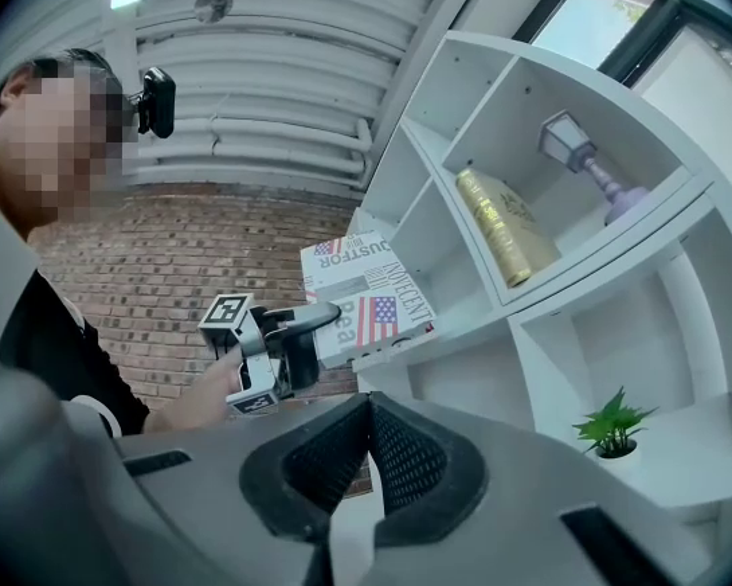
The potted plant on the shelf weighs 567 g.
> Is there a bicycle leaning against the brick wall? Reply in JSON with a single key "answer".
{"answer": "no"}
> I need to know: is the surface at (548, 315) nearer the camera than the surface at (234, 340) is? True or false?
true
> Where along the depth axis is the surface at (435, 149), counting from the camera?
41.8 centimeters
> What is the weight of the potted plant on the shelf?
The potted plant weighs 567 g.
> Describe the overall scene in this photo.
A person with a blurred face and a head-mounted camera stands beside a white shelving unit, holding a gripper device near a box-like object printed with American flags and lettering. The shelves also hold a gold book, a lamp-shaped ornament with a purple base and a small potted plant. Behind them are a brick wall and a white ceiling with pipes, and the dark jaws of another gripper fill the foreground.
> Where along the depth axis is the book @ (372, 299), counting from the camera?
29.9 centimeters
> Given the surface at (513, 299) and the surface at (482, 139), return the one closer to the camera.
the surface at (513, 299)
